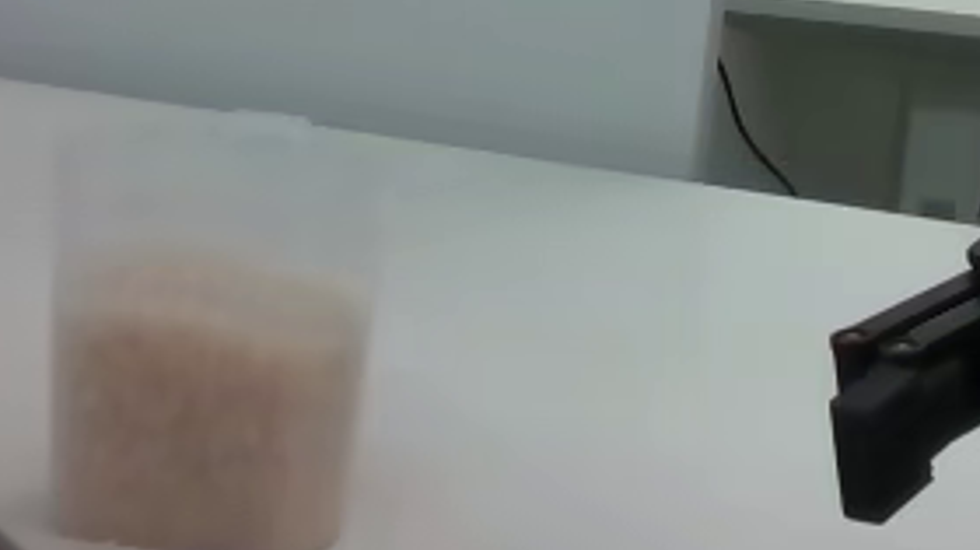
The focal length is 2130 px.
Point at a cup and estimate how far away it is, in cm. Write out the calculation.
Location: (215, 232)
Edge pixels: (53, 332), (364, 342)
Size in the image = sqrt((364 - 53)^2 + (342 - 332)^2) = 311 px
Physical size: about 6.1 cm
Distance from the camera = focal length * physical size / size in the image = 2130 * 6.1 / 311 = 41.8 cm
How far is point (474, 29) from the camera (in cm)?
82.1
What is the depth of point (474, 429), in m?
0.512
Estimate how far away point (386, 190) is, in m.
0.702
